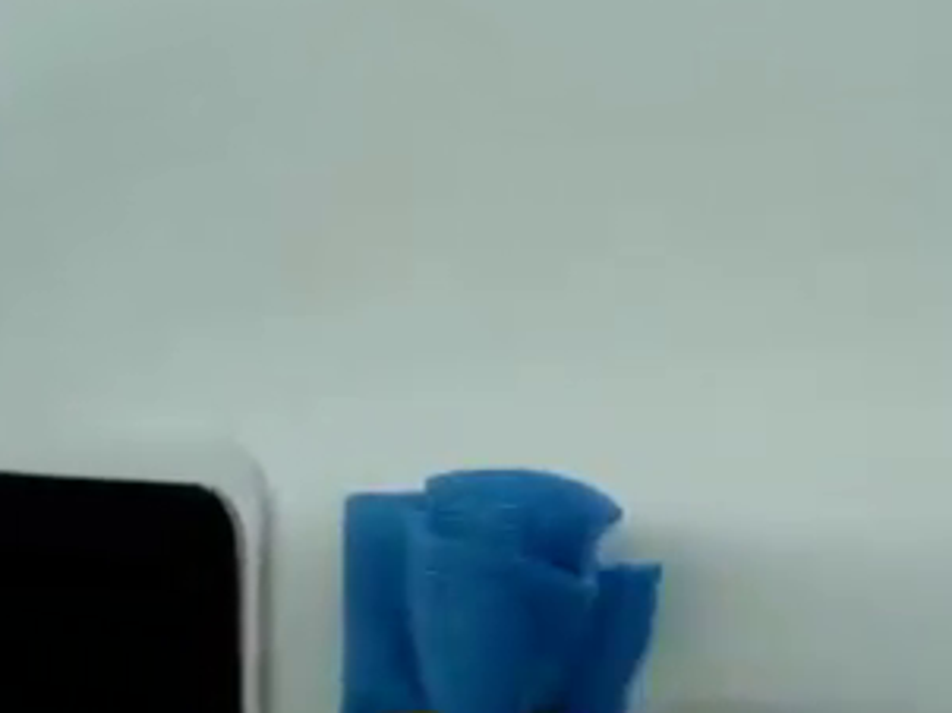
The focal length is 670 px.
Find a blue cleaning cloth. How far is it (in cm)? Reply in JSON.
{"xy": [487, 619], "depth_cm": 10.1}
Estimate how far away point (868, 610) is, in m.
0.141
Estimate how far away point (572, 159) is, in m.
0.178
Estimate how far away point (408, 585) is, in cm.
11.1
